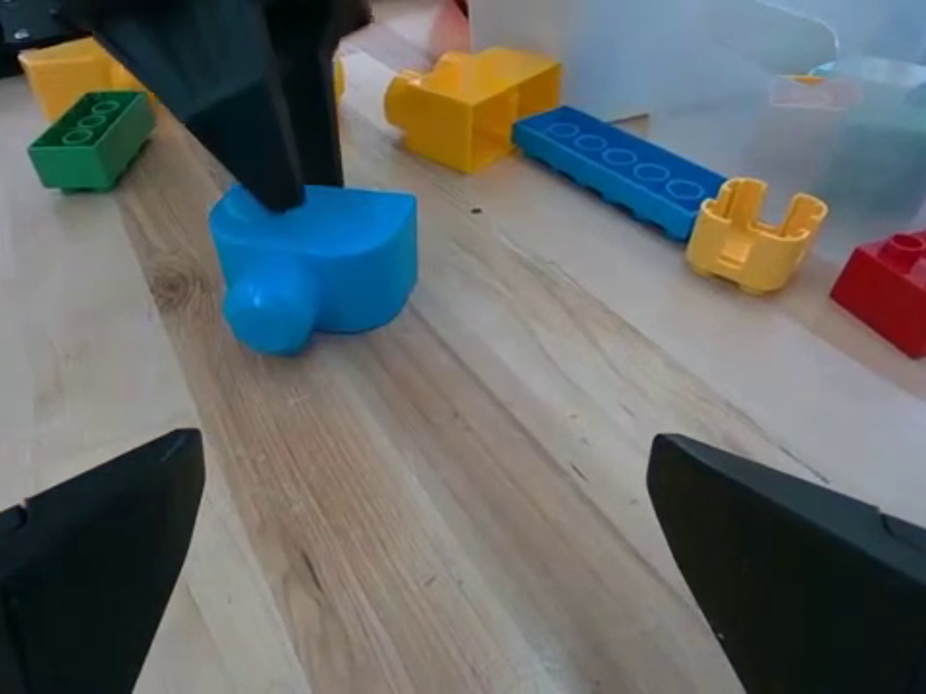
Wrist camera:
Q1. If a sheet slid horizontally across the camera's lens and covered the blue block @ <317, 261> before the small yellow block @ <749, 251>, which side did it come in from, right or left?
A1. Left.

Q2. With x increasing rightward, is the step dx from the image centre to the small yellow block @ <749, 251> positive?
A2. Yes.

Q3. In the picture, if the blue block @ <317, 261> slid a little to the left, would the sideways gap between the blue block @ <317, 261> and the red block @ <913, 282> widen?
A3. Yes.

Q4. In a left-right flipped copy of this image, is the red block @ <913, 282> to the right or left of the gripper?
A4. Left.

